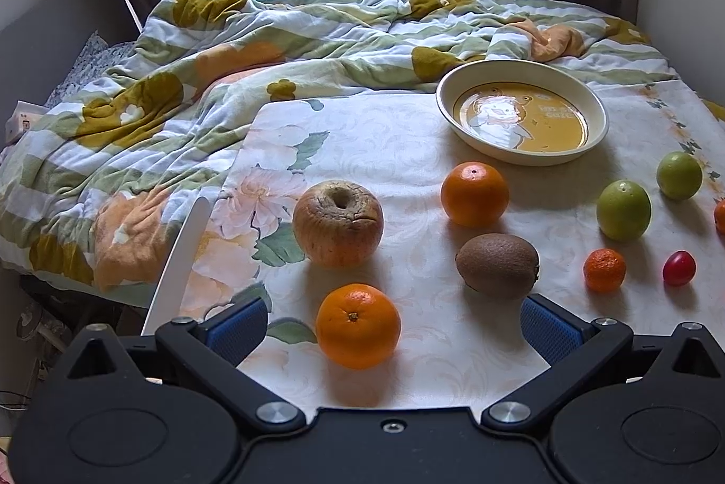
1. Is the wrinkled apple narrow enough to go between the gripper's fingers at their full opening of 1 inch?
No
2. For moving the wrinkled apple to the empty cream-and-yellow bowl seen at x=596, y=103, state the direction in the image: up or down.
Up
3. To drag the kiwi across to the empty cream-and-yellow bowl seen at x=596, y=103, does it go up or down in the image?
Up
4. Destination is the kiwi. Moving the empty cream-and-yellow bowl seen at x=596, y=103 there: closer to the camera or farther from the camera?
Closer
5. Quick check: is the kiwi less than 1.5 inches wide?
No
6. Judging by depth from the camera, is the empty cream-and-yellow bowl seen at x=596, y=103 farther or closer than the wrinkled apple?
Farther
